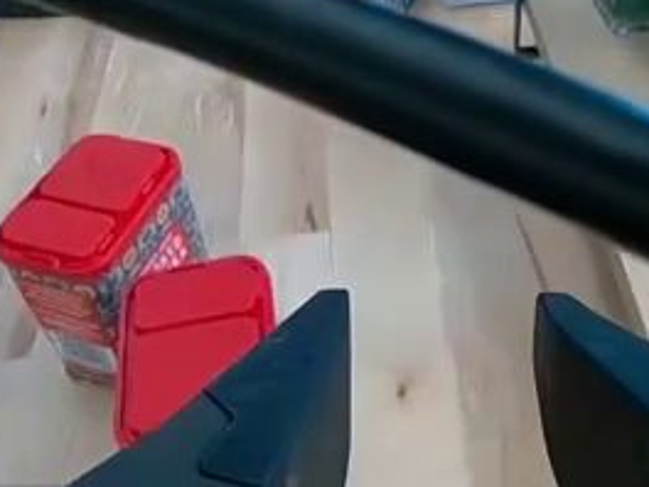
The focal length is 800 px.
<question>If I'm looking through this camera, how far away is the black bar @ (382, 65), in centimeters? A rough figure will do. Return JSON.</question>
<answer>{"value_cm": 5}</answer>
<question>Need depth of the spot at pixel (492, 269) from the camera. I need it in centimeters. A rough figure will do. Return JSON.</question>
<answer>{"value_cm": 35}</answer>
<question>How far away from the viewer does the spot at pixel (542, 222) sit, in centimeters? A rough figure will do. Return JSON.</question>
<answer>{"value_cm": 37}</answer>
